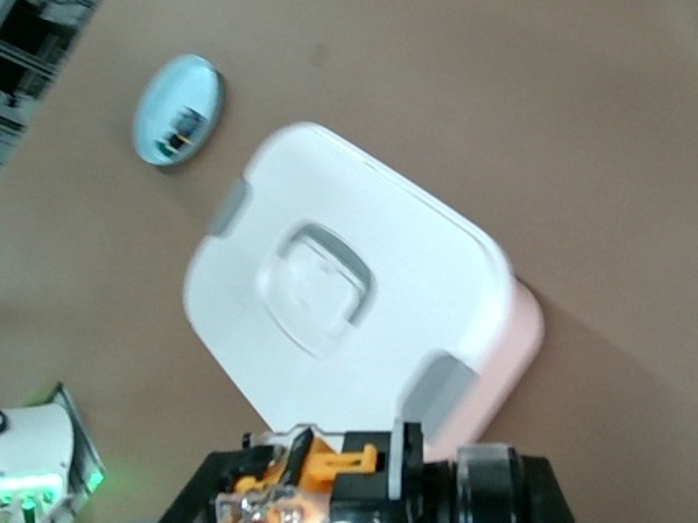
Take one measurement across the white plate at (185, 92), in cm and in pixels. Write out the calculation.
True span: about 18.2 cm
Opposite edges: (151, 164), (204, 59)
Span in the image = sqrt((204 - 151)^2 + (164 - 59)^2) = 118 px
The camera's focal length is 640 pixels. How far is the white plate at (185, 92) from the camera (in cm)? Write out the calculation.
Depth = focal length * true span / span in the image = 640 * 18.2 / 118 = 98.7 cm
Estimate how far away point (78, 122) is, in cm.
119.1
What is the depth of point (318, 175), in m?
0.584
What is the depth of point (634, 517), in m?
0.513
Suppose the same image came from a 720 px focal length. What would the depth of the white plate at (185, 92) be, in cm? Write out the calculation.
Depth = focal length * true span / span in the image = 720 * 18.2 / 118 = 111.1 cm
